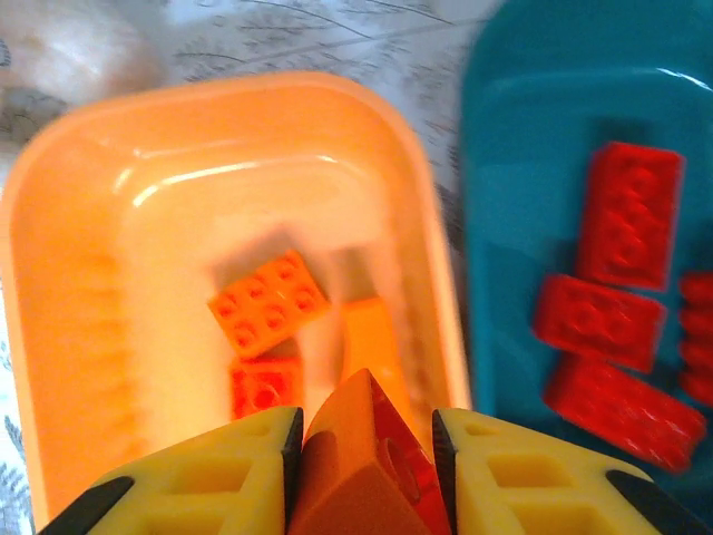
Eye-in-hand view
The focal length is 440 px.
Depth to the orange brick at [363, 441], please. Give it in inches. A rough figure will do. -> 3 inches
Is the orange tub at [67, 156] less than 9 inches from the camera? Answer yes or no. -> yes
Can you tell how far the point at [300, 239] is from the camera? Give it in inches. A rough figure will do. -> 9 inches
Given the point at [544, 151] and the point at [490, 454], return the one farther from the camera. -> the point at [544, 151]
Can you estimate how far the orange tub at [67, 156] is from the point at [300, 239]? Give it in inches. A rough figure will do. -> 4 inches
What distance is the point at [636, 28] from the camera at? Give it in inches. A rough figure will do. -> 8 inches
